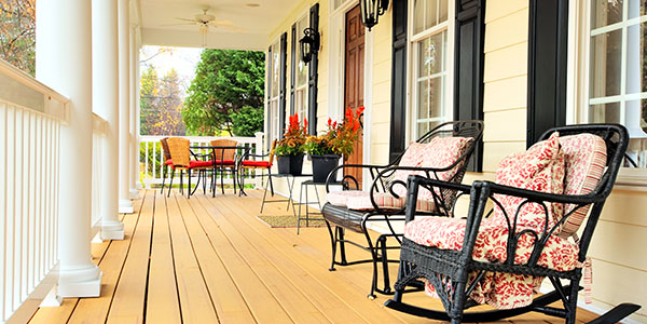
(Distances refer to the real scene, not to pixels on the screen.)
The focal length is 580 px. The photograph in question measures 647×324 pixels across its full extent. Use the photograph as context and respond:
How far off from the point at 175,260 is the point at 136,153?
570 centimetres

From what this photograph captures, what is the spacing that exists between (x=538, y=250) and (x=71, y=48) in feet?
7.18

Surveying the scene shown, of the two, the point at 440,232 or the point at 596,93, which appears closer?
the point at 440,232

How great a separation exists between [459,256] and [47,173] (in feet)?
5.90

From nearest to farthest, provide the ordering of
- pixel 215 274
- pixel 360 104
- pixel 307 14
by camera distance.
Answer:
pixel 215 274, pixel 360 104, pixel 307 14

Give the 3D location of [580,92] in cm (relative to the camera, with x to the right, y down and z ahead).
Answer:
(121, -33, 274)

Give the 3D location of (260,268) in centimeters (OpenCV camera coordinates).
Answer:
(-38, 63, 347)

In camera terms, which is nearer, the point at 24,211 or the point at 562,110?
the point at 24,211

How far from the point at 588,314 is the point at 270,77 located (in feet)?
29.6

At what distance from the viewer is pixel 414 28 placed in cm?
464

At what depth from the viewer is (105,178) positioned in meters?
4.12

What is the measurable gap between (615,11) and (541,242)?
1.22 metres

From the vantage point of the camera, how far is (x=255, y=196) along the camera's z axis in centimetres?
902

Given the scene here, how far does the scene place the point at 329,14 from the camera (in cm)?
697

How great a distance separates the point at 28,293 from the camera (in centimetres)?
208

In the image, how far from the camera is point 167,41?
10.8 meters

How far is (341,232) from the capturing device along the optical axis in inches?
140

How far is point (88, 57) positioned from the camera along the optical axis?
9.18 feet

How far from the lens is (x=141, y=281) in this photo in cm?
307

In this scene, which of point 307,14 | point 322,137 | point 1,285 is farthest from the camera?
point 307,14

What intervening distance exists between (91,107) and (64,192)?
0.43 m

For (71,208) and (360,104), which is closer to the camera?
(71,208)

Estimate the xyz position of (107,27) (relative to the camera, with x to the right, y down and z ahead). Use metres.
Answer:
(-1.59, -0.99, 4.29)
